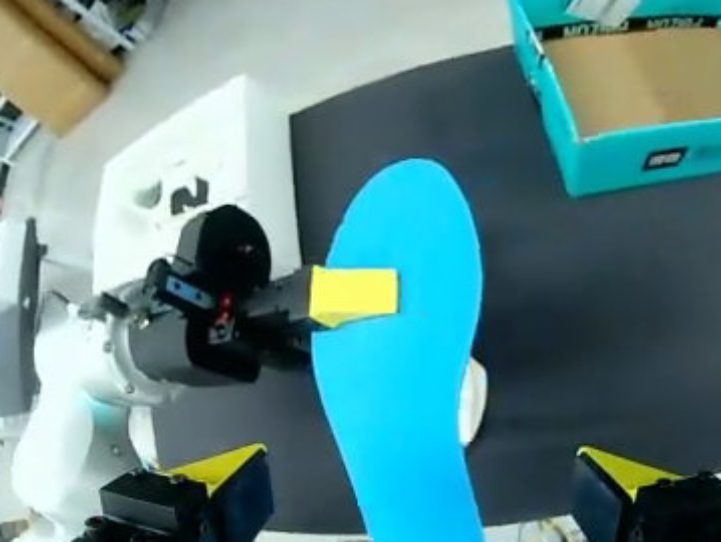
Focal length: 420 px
<question>Who is nearer to the camera, the insole at (402, 394) or the point at (400, 5)?</question>
<answer>The insole at (402, 394).</answer>
<question>Which is closer to where the photo was taken from, the point at (404, 261) or the point at (358, 512)?</question>
<answer>The point at (404, 261).</answer>
<question>What is the distance between the camera and the point at (629, 29)?</question>
<answer>512 millimetres.</answer>
<question>Please determine whether the point at (242, 326) is closer to the camera than the point at (125, 424).</question>
<answer>Yes.</answer>
<question>what depth is the point at (246, 430) at</question>
<answer>644 millimetres.</answer>
<question>I'm wondering how far the point at (358, 512) is from the insole at (402, 394).</question>
<answer>457 millimetres.</answer>
